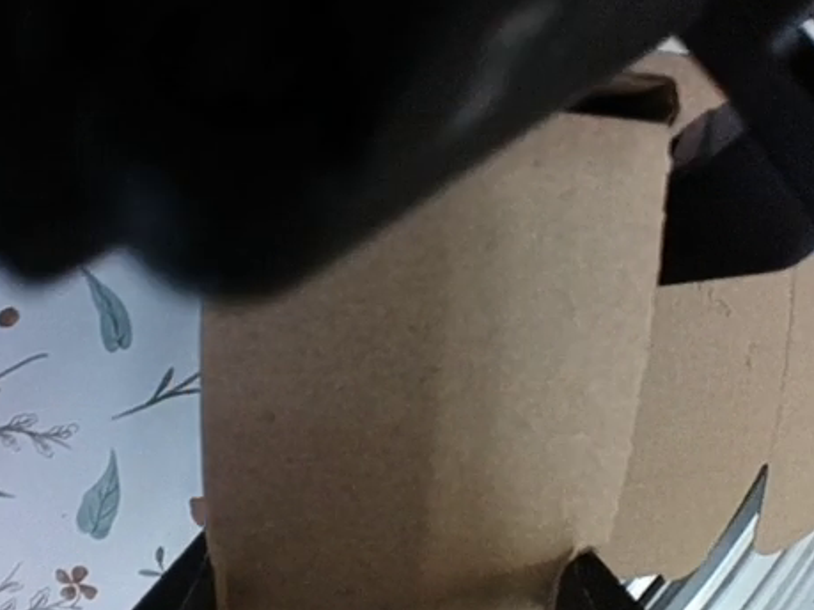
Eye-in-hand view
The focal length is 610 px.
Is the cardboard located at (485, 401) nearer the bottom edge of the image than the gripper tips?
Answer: No.
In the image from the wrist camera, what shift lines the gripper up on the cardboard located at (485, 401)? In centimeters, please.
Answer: Lining up the fingers on the cardboard located at (485, 401) means moving them 1 cm right and 4 cm up.
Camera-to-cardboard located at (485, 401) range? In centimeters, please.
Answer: Along the camera's viewing axis, the cardboard located at (485, 401) is 7 cm out.
